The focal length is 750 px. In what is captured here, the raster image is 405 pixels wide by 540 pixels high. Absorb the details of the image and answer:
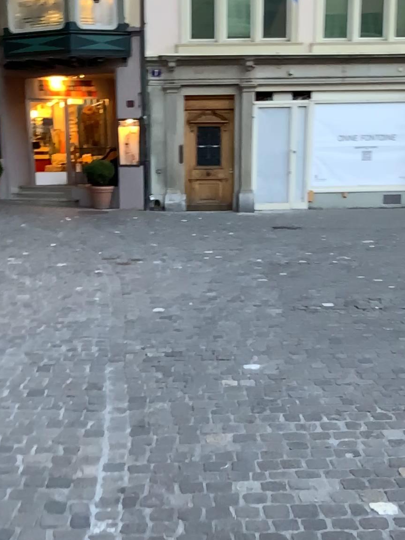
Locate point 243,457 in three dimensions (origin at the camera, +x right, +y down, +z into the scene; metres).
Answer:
(0.17, 0.79, 3.12)

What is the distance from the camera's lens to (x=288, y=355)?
14.9 feet

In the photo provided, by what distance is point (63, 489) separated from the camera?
2.84m

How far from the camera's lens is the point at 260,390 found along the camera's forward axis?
396 centimetres

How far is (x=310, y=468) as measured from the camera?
2999mm

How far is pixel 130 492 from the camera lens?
2813mm

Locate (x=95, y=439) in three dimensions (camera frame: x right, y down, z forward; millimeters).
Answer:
(-480, 765, 3317)

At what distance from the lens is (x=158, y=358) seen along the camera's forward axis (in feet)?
14.8

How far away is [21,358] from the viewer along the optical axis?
14.7 ft

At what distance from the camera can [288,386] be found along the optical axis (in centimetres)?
401

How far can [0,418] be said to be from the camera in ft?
11.6
